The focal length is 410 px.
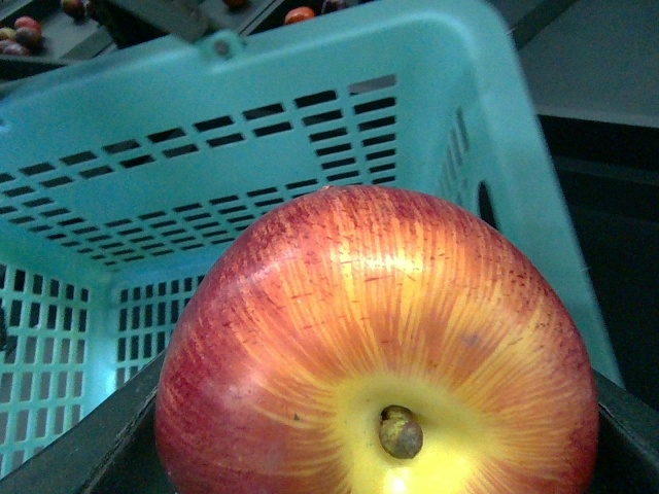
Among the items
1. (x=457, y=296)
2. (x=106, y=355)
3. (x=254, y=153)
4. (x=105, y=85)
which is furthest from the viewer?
(x=106, y=355)

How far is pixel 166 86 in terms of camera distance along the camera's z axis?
208 mm

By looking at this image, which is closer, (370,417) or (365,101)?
(370,417)

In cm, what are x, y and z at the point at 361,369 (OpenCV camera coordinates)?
(0.5, 1.8, 6.2)

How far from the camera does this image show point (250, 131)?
238 millimetres

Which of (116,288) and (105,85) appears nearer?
(105,85)

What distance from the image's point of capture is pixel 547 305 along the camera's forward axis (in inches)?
2.55

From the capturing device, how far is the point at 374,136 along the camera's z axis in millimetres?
253

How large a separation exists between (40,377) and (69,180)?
0.531ft

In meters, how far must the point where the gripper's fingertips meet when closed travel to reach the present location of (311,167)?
0.19

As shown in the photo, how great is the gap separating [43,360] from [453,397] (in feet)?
1.20

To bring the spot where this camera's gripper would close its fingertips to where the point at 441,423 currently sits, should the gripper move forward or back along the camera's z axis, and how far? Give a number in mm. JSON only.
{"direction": "back", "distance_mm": 35}

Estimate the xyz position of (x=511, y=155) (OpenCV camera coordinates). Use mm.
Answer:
(70, -37, 157)

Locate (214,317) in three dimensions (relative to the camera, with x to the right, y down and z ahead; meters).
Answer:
(-0.018, 0.010, 0.064)

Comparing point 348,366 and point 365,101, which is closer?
point 348,366

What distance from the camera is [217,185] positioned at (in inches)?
11.03

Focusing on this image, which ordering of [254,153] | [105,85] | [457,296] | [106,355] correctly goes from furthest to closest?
[106,355] > [254,153] > [105,85] > [457,296]

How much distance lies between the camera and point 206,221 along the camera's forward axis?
1.051 ft

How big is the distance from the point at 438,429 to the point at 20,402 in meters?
0.34

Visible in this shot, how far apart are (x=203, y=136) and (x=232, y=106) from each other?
30mm

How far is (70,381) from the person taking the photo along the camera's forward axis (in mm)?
339

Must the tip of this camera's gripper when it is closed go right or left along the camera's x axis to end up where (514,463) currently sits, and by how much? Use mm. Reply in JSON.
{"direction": "right", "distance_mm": 20}

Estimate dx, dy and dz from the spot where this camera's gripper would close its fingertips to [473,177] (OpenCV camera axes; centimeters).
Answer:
(5.8, -5.7, 8.8)

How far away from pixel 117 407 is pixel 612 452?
0.09m

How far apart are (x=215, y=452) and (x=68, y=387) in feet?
1.15

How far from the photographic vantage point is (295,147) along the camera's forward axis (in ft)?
0.84

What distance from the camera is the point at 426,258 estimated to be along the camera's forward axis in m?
0.06
